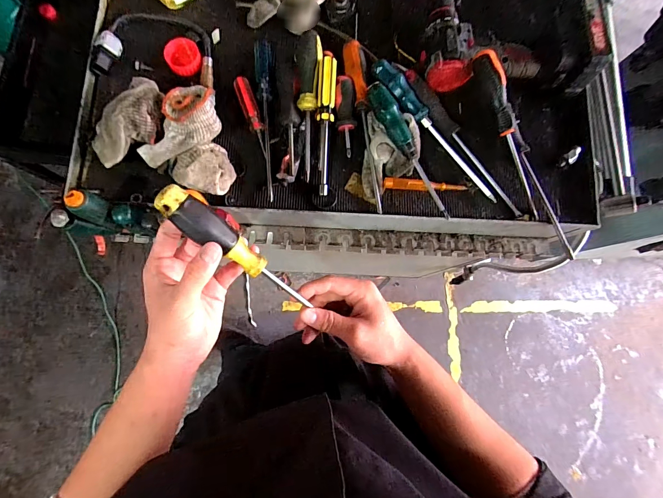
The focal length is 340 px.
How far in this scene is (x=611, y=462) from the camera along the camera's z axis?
1.39 metres

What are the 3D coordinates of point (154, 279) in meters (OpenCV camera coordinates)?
(-0.159, 0.028, 0.310)

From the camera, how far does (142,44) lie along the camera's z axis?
48.9 cm

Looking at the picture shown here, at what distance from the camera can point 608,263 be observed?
1.57 meters

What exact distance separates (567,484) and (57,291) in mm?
2154

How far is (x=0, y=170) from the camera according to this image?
1432mm

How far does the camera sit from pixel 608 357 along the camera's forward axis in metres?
1.47

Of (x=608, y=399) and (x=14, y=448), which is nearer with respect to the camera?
(x=14, y=448)

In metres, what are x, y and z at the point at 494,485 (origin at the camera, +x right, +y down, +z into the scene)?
(0.159, 0.231, 0.335)

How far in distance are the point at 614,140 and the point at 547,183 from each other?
0.13 metres

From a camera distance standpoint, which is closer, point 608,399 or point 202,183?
point 202,183

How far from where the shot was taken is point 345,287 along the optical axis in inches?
14.14

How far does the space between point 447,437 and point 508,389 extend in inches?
49.44

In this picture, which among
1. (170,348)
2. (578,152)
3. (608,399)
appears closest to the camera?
(170,348)

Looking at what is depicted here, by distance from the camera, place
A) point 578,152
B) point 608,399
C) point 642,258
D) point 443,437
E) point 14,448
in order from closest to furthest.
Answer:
point 443,437, point 578,152, point 14,448, point 608,399, point 642,258

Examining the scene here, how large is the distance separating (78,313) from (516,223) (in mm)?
1582

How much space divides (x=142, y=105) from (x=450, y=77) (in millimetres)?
393

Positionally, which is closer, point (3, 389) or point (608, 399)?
point (3, 389)

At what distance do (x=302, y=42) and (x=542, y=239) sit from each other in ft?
1.50

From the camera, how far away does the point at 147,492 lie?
23.1 centimetres

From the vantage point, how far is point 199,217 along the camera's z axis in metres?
0.29

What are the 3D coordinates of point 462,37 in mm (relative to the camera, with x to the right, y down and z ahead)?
(177, -287, 467)

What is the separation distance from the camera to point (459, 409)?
0.36 meters
